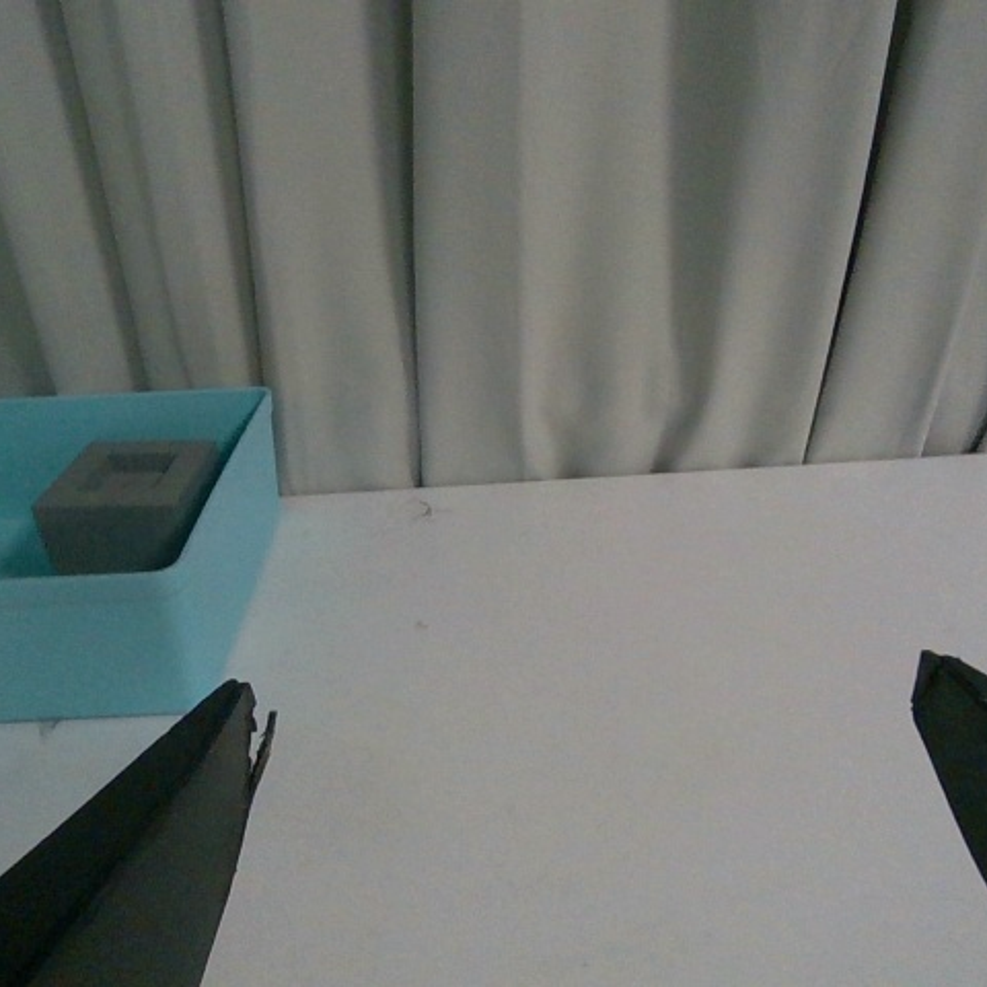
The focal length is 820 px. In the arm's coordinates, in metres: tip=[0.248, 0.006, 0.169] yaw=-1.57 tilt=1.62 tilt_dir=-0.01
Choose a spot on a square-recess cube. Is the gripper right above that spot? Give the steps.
Square-recess cube: pixel (122, 508)
Where the gripper would land: below the image
Offset right in the image ≈ -0.230 m
Offset up in the image ≈ 0.351 m
Image right, in the arm's axes = (cos(yaw), sin(yaw)) = (cos(-1.57), sin(-1.57)) = (0.001, -1.000)
Image up, in the arm's axes = (-sin(yaw), cos(yaw)) = (1.000, 0.001)
Move = offset right × image right + offset up × image up = -0.230 × (0.001, -1.000) + 0.351 × (1.000, 0.001) = (0.351, 0.230) m
New position = tip + move = (0.248, 0.006) + (0.351, 0.230) = (0.599, 0.236) m
Distance to move = √(0.351² + 0.230²) = 0.420 m
Lined up (within 0.02 m)? 0.420 ≥ 0.02, so no
